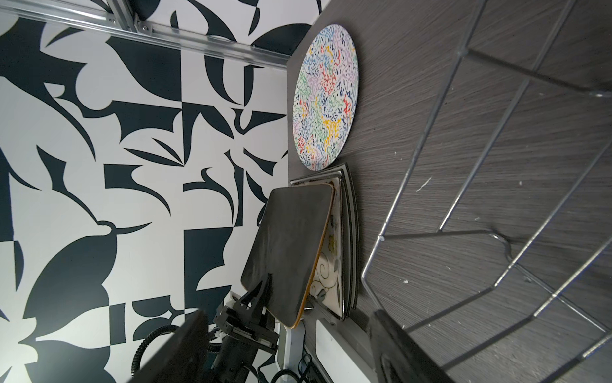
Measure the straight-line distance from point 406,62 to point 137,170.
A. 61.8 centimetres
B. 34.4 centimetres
A
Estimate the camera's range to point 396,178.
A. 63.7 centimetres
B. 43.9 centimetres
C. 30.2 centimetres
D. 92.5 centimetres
C
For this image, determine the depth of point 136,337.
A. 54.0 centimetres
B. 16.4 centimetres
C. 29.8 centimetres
A
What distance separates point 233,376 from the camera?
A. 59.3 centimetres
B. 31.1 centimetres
B
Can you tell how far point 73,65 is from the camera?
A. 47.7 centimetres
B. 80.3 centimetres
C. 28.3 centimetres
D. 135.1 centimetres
A
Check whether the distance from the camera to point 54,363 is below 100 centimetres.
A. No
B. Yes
B
